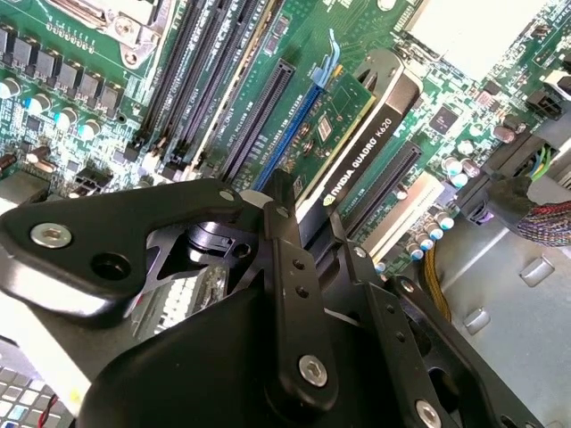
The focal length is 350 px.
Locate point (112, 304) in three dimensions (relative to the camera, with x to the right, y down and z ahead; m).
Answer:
(-0.030, 0.016, 0.062)

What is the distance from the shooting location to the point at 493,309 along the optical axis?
17.8 cm

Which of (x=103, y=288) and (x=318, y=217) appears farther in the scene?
(x=318, y=217)

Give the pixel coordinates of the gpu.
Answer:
[357, 144]

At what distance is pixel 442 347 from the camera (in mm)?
100

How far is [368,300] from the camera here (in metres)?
0.095

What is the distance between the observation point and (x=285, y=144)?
0.192 m

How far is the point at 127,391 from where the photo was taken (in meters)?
0.052

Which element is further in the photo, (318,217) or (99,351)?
(318,217)

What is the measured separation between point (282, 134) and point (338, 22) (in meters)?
0.060

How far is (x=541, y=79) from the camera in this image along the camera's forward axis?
178 millimetres

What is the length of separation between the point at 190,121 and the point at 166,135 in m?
0.015

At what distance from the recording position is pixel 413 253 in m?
0.222

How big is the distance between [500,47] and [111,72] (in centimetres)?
18.8

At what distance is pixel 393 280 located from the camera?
0.118 m

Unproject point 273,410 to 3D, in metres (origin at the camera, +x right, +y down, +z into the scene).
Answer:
(-0.002, 0.034, 0.060)

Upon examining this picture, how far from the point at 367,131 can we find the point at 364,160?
0.013 metres
